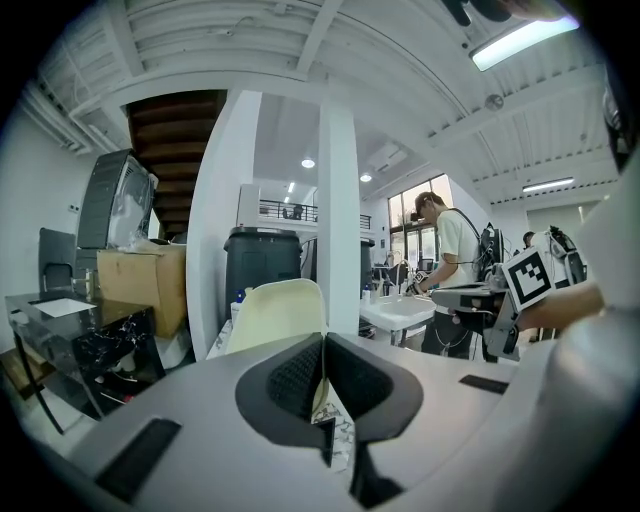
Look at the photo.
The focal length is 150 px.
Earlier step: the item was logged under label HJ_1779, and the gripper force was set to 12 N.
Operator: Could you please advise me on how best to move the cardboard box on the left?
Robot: Please clear whatever is resting on or against it first, then support it from underneath with both hands.
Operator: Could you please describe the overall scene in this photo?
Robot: This is a fisheye view of a bright, white-walled indoor workspace with a high ceiling, seen from above a gripper with dark, textured jaws. A person in a light T-shirt stands at a white table on the right, while a pale chair and a large dark bin are near the middle. On the left are a dark glossy table, a cardboard box and a wooden-looking staircase overhead.
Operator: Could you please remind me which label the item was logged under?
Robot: It was HJ_1779.
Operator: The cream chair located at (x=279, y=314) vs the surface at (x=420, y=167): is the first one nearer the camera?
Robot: Yes.
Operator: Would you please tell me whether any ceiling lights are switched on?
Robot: Yes, several ceiling lights are on.
